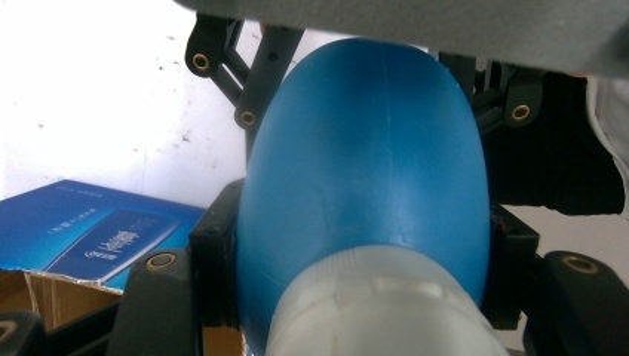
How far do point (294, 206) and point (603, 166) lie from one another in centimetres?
48.1

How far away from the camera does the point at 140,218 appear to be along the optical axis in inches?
12.37

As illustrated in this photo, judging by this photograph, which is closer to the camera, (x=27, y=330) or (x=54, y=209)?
(x=27, y=330)

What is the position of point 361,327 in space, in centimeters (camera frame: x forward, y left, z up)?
(4.5, -0.6, -2.1)

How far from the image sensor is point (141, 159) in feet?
1.178

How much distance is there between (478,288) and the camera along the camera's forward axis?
72 millimetres

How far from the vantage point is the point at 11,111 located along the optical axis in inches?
13.50

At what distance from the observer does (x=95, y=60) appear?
33.0 cm

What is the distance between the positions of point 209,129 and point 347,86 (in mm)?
307

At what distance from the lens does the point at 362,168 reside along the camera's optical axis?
0.066 meters

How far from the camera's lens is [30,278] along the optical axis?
0.214 m

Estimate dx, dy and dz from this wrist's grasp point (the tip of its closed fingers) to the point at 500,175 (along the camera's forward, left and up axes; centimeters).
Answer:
(37.4, -27.3, 1.1)

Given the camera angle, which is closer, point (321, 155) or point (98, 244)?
point (321, 155)

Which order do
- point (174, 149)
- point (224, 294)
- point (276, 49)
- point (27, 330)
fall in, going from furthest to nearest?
1. point (174, 149)
2. point (276, 49)
3. point (224, 294)
4. point (27, 330)

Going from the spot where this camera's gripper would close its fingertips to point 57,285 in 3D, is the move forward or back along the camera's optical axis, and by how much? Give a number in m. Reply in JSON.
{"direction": "forward", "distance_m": 0.128}

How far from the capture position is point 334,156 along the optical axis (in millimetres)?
68

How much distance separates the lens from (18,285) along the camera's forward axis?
1.056 feet

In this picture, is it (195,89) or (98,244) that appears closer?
(98,244)

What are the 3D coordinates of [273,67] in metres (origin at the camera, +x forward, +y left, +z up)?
(0.101, 0.013, 0.035)

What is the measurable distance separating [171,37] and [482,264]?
1.158 feet

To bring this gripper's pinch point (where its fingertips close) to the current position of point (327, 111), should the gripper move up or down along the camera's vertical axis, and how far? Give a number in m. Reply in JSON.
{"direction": "up", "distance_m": 0.022}

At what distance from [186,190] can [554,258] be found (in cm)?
36.2

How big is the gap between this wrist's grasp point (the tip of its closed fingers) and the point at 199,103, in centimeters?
28.0

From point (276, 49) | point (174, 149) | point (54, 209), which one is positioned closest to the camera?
point (276, 49)

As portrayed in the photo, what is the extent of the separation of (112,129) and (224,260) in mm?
349

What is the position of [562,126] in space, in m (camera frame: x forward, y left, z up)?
(0.418, -0.325, 0.067)

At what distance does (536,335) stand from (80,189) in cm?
41.3
